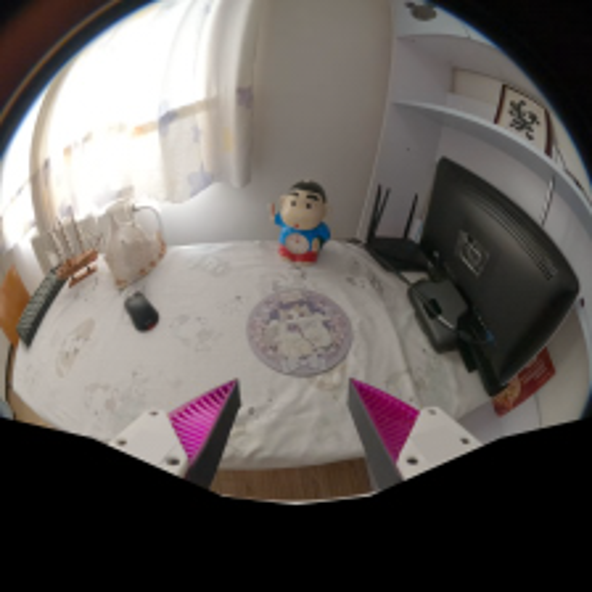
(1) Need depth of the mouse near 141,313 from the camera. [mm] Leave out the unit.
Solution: 439
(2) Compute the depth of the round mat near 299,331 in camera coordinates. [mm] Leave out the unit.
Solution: 486
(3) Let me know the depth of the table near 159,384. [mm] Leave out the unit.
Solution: 357
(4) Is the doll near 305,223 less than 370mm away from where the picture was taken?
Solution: no
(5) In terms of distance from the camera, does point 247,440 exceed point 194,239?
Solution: no
